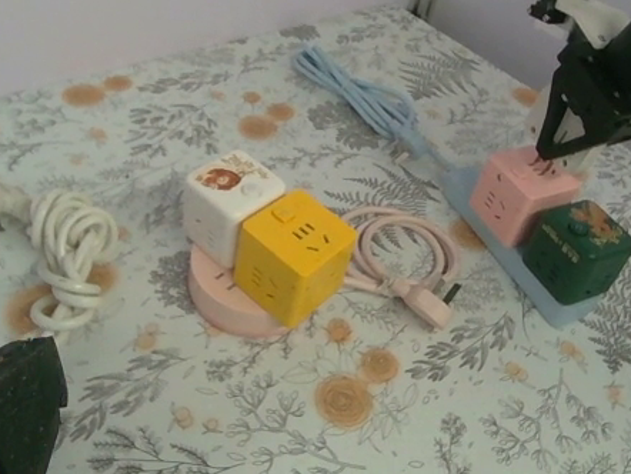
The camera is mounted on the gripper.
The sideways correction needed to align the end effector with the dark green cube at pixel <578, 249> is 0.176 m right.
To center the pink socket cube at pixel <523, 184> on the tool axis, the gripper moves 0.146 m right and 0.169 m down.
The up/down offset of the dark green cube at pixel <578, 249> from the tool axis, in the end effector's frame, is 0.192 m down.
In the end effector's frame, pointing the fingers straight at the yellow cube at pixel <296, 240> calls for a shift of 0.031 m left and 0.157 m down.
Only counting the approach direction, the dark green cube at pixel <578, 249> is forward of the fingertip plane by 0.316 m.
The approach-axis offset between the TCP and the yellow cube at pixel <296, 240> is 0.273 m.
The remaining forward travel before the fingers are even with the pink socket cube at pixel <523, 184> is 0.374 m.
